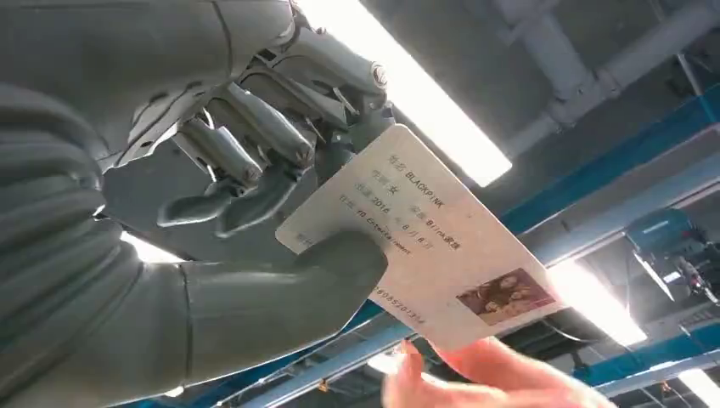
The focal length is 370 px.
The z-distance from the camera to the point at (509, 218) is 256 cm.
